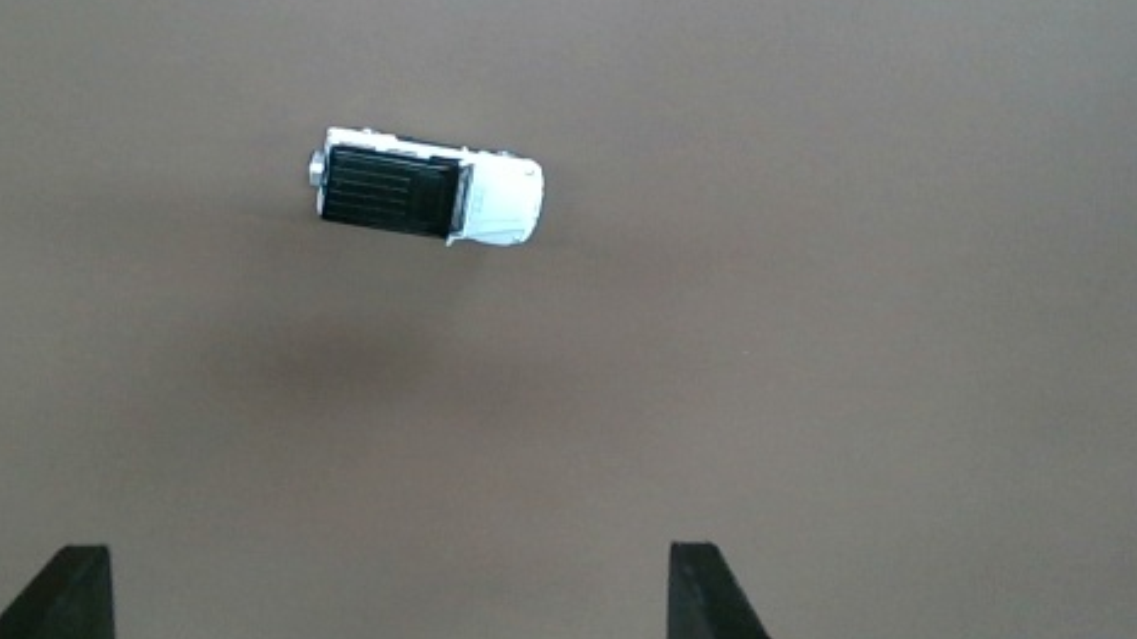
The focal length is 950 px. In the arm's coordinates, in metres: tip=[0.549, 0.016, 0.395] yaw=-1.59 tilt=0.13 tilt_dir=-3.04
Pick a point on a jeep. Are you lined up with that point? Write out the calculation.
Jeep: pixel (433, 186)
Spot straight below the gripper: (421, 184)
Gap right in the image ≈ 0.006 m
Gap up in the image ≈ -0.002 m
Image right, in the arm's axes = (cos(yaw), sin(yaw)) = (cos(-1.59), sin(-1.59)) = (-0.019, -1.000)
Image up, in the arm's axes = (-sin(yaw), cos(yaw)) = (1.000, -0.019)
Move = gap right * image right + gap up * image up = 0.006 * (-0.019, -1.000) + (-0.002) * (1.000, -0.019) = (-0.002, -0.006) m
Target = tip + move = (0.549, 0.016) + (-0.002, -0.006) = (0.547, 0.010) m
Length of the move = sqrt((-0.002)^2 + (-0.006)^2) = 0.006 m
Lined up (within 0.02 m)? 0.006 < 0.02, so yes
